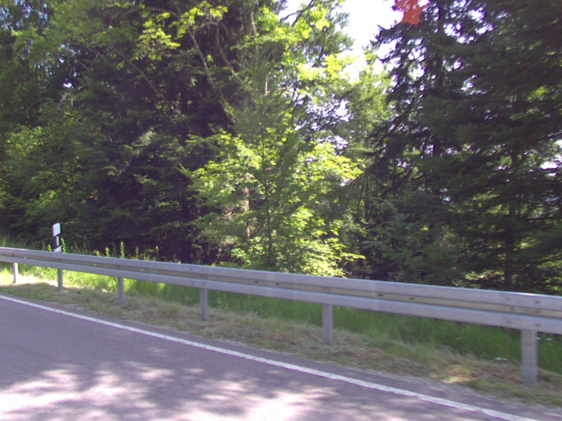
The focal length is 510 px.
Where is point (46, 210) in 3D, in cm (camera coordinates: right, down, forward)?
(-1004, -1, 2091)

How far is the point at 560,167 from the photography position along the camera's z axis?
34.5ft

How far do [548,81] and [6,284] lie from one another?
35.2ft

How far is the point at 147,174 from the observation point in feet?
50.9

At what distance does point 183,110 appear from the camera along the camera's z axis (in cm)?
1682

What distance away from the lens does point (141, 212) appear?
53.0 ft

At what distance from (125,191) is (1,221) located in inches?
833

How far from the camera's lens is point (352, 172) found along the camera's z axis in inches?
763

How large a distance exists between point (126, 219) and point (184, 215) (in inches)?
124

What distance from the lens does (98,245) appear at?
19601 mm

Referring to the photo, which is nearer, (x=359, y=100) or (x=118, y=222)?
(x=118, y=222)

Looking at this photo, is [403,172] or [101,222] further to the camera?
[403,172]

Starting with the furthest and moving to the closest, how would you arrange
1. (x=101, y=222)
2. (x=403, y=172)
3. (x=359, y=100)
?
(x=359, y=100), (x=403, y=172), (x=101, y=222)

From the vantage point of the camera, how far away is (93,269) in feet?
28.4

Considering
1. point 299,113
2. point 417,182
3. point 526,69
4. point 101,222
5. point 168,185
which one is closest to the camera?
point 526,69

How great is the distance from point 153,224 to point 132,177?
159cm

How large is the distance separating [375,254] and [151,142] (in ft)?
64.0

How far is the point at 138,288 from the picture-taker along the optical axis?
10842 millimetres

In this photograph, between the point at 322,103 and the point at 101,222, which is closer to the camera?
the point at 101,222

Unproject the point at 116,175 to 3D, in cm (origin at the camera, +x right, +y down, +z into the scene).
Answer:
(-494, -102, 1493)

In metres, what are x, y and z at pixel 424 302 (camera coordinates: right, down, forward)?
(7.14, 4.53, 27.36)

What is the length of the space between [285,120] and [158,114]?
6.92 meters

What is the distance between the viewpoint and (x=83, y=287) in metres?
11.8
